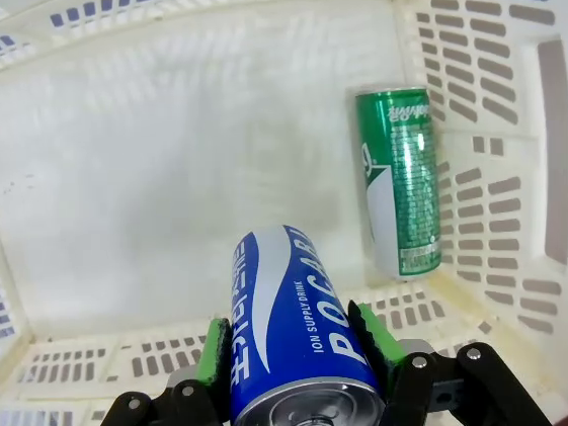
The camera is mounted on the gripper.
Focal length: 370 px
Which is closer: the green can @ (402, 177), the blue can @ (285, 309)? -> Of the two, the green can @ (402, 177) and the blue can @ (285, 309), the one nearest the camera is the blue can.
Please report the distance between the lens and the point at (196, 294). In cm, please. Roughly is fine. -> From where the picture was taken, the point at (196, 294) is about 28 centimetres away.
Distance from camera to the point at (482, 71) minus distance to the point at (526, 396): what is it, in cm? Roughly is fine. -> The point at (482, 71) is more remote from the camera than the point at (526, 396) by 10 centimetres.
